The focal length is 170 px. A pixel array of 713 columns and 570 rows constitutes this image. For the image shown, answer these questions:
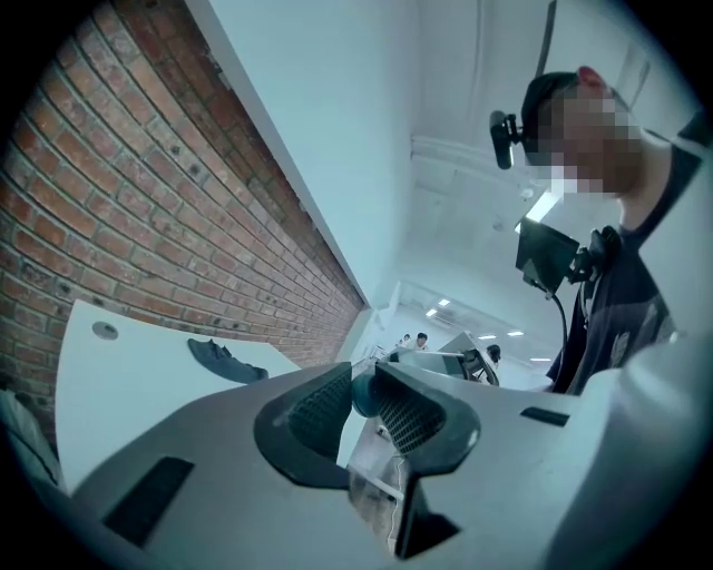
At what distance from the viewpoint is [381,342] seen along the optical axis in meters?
6.416

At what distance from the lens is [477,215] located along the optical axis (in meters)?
1.957

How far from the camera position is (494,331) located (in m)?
4.578

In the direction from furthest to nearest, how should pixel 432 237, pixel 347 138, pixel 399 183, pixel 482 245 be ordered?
pixel 432 237 > pixel 482 245 > pixel 399 183 > pixel 347 138

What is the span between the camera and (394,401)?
0.081 m

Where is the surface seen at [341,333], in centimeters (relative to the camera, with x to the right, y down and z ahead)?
(-24.9, 68.0, 221.7)

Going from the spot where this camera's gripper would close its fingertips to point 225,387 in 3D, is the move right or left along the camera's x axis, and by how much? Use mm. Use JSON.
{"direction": "left", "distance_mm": 341}

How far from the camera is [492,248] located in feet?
7.499

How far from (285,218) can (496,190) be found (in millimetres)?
2202

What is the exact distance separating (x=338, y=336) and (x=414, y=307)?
5164mm

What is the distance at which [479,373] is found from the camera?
16.1cm

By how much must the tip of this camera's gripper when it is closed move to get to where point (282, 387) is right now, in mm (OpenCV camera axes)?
(-44, -5, -43)

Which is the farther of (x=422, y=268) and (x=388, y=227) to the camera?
(x=422, y=268)

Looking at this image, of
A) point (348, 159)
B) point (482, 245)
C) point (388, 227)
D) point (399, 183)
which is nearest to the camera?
point (348, 159)

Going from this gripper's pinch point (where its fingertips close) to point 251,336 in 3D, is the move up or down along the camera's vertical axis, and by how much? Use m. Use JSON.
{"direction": "down", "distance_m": 0.228}

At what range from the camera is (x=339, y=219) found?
87.4 cm

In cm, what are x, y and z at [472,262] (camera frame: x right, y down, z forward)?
(192.1, -36.0, 254.7)

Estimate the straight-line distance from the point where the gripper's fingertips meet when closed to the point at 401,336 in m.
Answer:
6.813

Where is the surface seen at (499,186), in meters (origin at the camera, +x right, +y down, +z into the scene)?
(1.567, -1.089, 1.412)

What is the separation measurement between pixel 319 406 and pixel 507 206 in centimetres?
252.9

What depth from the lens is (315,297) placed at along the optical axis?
1.249 meters

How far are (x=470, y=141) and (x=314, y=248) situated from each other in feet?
5.207

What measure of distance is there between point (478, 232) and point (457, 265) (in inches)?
25.46

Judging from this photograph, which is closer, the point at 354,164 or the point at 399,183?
the point at 354,164

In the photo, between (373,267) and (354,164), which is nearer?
(354,164)

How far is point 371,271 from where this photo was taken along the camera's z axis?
1.809 metres

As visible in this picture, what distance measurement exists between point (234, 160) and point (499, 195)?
2395mm
